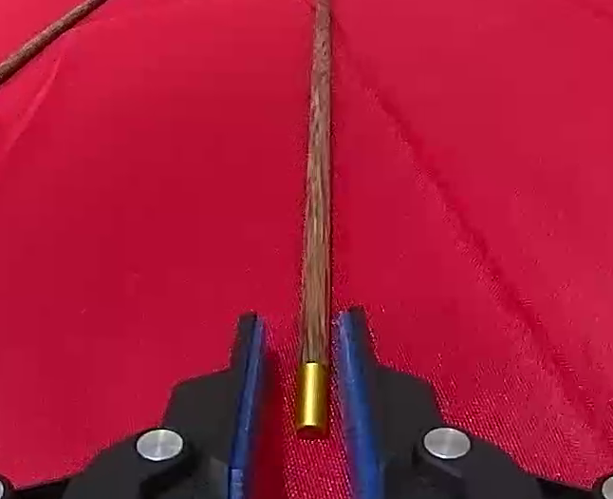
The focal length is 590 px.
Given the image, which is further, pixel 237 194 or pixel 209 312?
pixel 237 194

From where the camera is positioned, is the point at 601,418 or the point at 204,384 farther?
the point at 601,418

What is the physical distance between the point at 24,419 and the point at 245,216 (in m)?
0.084

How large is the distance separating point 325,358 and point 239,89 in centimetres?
11.9

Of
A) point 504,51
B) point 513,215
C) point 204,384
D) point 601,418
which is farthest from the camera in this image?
point 504,51

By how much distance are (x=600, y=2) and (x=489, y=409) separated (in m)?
0.223

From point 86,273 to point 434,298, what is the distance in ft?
0.312

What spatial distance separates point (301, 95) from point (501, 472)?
0.531 ft

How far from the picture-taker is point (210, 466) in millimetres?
77

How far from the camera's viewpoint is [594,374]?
12.4cm

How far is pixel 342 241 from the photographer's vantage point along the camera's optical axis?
0.522 ft

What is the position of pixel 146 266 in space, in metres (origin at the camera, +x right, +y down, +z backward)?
(-0.044, 0.005, -0.158)

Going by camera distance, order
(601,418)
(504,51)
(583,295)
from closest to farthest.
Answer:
1. (601,418)
2. (583,295)
3. (504,51)

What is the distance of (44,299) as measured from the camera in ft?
0.501

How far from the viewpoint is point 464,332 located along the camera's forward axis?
0.449 feet

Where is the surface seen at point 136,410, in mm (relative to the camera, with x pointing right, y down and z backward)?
(-39, 38, -129)

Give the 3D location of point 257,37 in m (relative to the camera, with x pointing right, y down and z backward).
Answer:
(-0.021, -0.090, -0.238)

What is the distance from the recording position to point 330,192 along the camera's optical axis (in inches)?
6.74

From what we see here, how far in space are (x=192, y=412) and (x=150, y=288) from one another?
0.070m

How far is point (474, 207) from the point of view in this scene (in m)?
0.163

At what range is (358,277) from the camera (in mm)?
150

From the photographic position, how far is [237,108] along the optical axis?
203 millimetres
